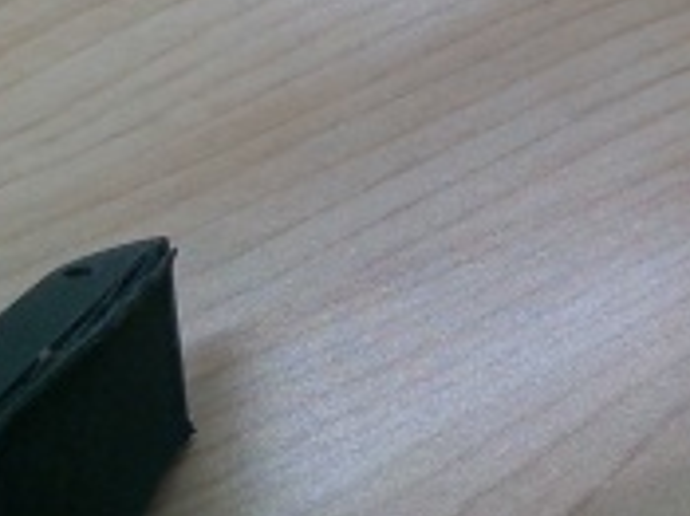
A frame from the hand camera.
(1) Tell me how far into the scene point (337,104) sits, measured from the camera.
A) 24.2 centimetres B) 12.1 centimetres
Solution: B
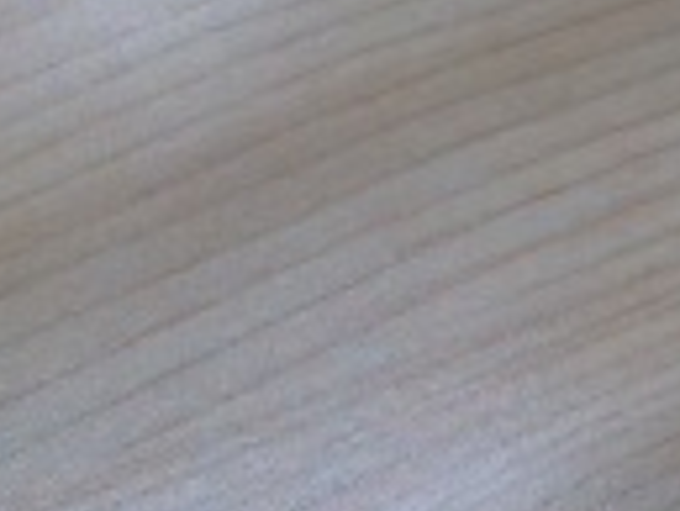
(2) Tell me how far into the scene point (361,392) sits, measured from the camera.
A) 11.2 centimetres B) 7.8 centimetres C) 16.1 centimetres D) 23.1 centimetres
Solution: A
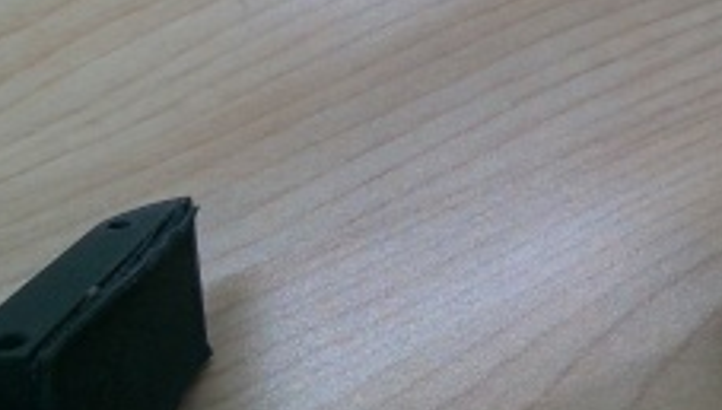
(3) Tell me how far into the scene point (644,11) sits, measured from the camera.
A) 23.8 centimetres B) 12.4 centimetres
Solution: B
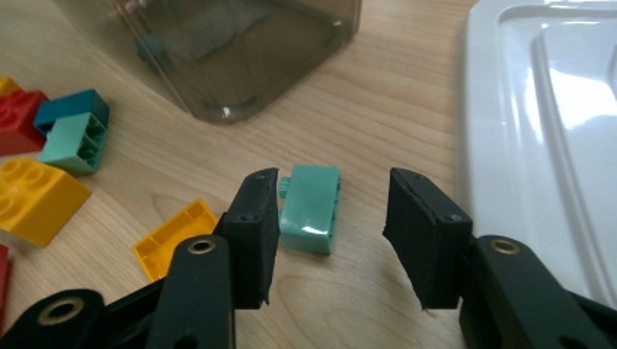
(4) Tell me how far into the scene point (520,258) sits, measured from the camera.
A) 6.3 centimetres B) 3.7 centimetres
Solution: A
